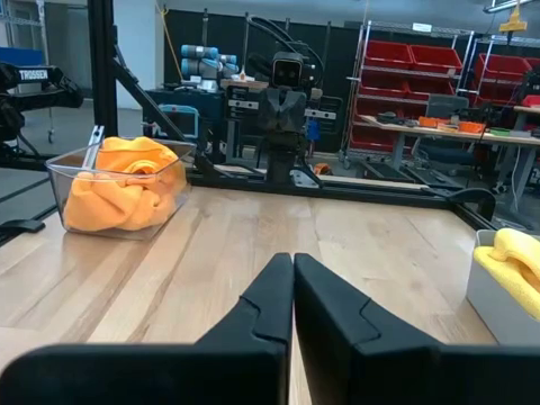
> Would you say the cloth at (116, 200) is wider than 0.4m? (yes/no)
no
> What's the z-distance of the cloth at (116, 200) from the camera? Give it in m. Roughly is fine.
0.49m
